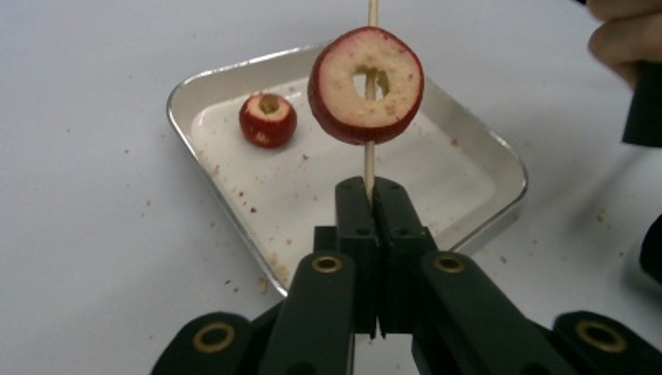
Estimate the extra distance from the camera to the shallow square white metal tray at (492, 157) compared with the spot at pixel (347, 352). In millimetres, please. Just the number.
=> 155
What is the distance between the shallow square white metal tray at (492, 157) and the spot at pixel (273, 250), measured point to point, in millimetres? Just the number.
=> 135
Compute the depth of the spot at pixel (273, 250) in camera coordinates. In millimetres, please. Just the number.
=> 154
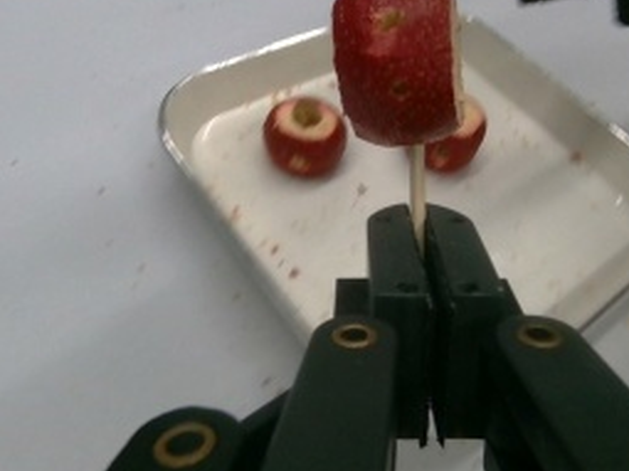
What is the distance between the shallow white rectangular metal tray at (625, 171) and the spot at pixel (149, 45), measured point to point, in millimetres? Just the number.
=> 202
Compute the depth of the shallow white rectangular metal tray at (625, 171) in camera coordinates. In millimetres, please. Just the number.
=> 198
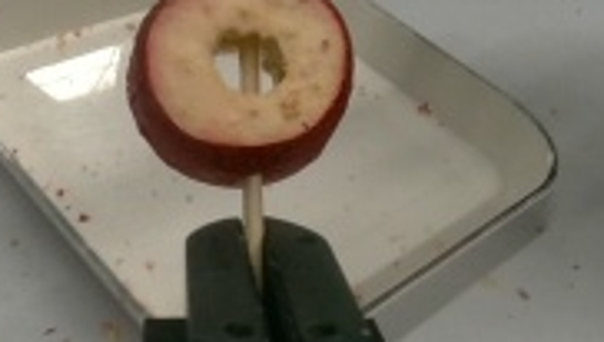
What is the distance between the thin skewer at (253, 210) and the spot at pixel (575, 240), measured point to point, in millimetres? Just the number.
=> 164
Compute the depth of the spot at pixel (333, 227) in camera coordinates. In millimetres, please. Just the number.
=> 206
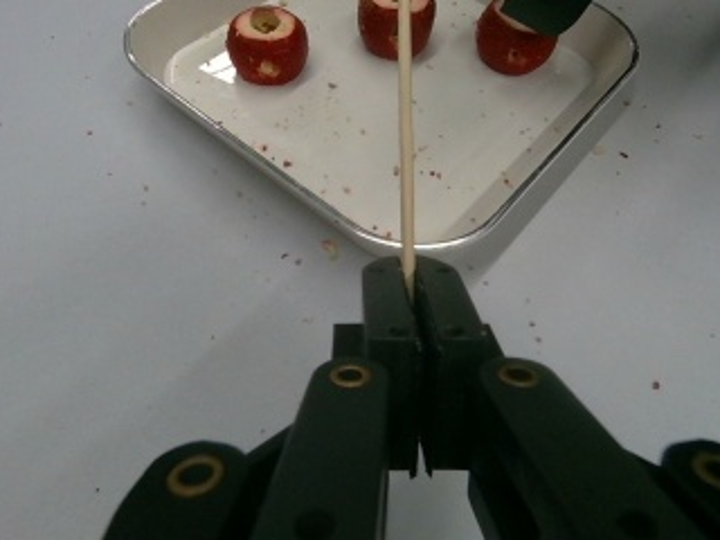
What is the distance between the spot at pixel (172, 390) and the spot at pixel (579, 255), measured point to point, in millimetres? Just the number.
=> 128
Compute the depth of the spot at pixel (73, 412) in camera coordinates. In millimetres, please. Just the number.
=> 123
